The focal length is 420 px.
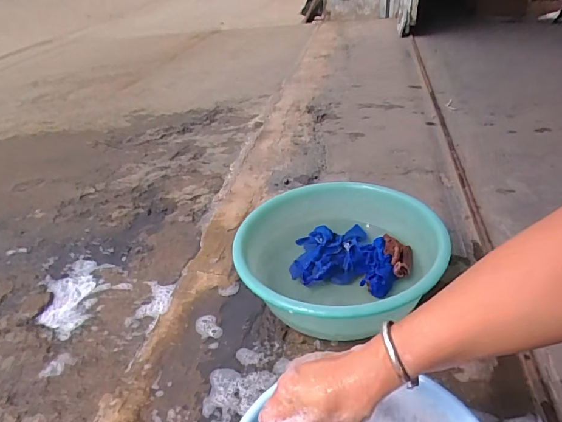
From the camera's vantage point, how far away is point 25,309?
2.716ft

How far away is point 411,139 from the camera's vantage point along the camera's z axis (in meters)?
1.23

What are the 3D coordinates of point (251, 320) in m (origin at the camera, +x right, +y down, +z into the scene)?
(-0.051, 0.190, 0.725)

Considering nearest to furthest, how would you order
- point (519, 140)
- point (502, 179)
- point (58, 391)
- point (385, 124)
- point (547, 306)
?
point (547, 306) < point (58, 391) < point (502, 179) < point (519, 140) < point (385, 124)

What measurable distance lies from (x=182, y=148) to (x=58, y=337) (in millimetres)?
787

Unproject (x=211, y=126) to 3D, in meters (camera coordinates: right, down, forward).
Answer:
(-0.256, -0.311, 1.553)

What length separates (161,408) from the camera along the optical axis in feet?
1.99

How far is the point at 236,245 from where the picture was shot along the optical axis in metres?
0.72

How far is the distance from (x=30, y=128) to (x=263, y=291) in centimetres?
165.2

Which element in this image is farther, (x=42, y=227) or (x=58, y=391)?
(x=42, y=227)

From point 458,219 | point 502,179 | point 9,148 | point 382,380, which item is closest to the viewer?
point 382,380

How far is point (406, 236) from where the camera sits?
2.547 feet

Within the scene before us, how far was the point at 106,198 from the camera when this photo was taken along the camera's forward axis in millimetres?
1187

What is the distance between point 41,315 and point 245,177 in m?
0.57

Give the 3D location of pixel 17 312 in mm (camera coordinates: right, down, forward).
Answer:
(-507, 195, 829)

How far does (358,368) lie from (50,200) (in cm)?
113.6

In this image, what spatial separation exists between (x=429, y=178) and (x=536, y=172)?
30.1cm

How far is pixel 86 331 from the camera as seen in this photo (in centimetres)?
75.7

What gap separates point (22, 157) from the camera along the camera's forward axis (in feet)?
5.10

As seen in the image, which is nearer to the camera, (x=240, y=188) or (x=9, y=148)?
(x=240, y=188)

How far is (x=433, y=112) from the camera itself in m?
1.40

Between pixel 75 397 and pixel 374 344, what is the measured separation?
1.701 feet

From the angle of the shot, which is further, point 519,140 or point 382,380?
point 519,140
